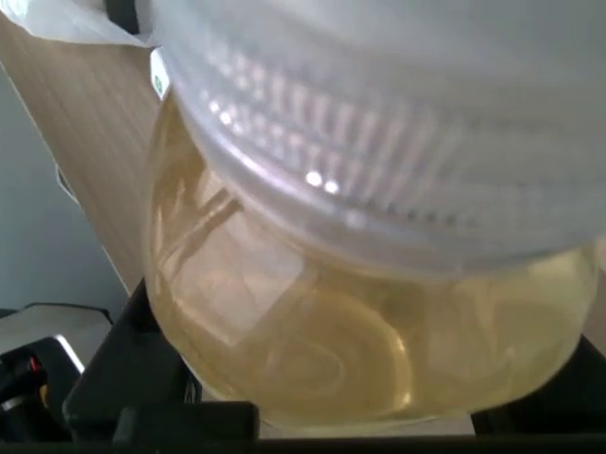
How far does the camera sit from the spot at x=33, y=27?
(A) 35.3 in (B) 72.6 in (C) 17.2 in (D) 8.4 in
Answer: C
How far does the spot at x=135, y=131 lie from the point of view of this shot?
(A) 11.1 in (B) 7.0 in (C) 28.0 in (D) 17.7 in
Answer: D
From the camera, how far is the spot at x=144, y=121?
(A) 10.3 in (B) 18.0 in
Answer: B
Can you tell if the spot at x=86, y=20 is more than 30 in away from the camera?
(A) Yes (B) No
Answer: B
